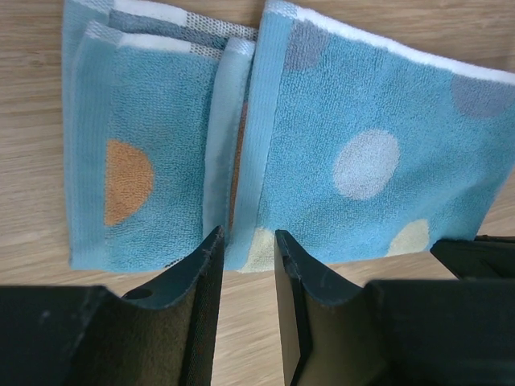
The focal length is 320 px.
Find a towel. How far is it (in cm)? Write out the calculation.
Pixel: (378, 150)
Opposite edges: (363, 258), (393, 41)
Size in the image = sqrt((393 - 363)**2 + (258 - 41)**2) = 219 px
True size ~ 13.5 cm
Depth = focal length * true size / size in the image = 320 * 13.5 / 219 = 19.7 cm
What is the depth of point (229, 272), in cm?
20.7
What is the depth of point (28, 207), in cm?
14.8
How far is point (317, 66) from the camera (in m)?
0.152
